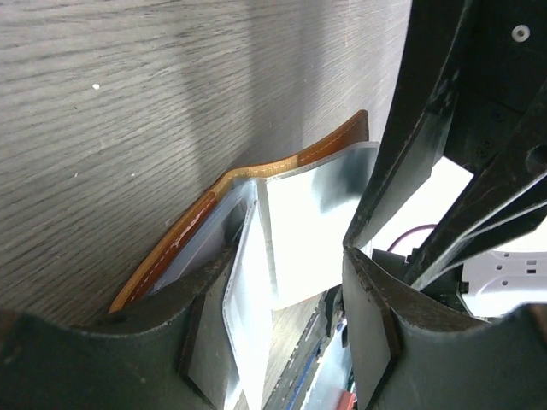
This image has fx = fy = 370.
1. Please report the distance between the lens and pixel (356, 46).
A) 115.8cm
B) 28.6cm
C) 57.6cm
B) 28.6cm
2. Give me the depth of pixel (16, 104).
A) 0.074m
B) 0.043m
A) 0.074m
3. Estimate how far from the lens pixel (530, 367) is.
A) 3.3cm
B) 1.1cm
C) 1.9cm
A) 3.3cm
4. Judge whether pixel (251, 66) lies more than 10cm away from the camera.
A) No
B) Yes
B) Yes
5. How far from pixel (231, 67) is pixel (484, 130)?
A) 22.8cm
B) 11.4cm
B) 11.4cm
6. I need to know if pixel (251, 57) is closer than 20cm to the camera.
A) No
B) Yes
B) Yes
